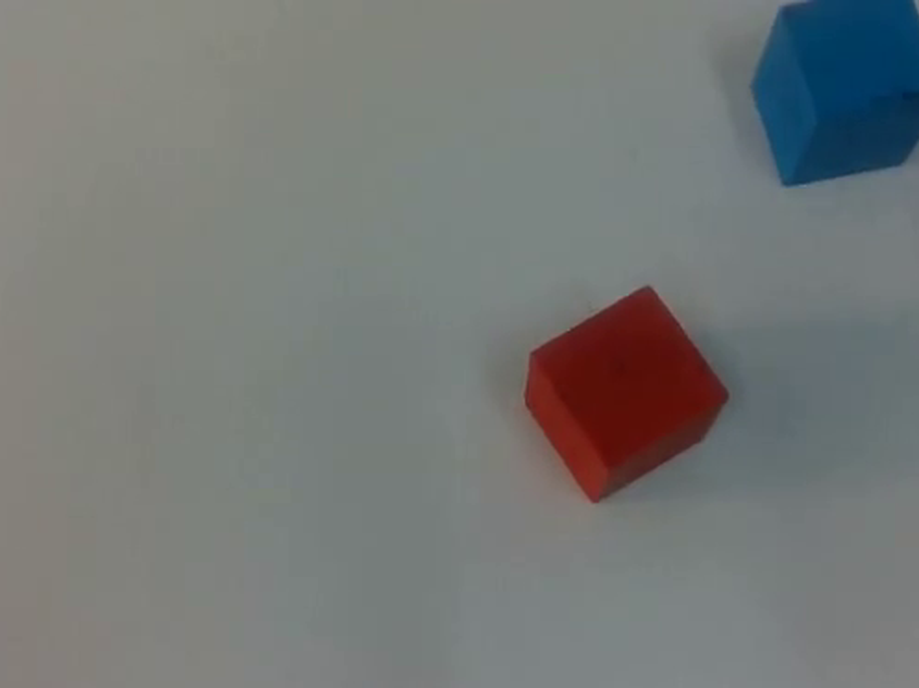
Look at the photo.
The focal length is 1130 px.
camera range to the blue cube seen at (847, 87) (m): 0.42
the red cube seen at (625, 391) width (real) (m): 0.06
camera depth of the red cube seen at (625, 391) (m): 0.38
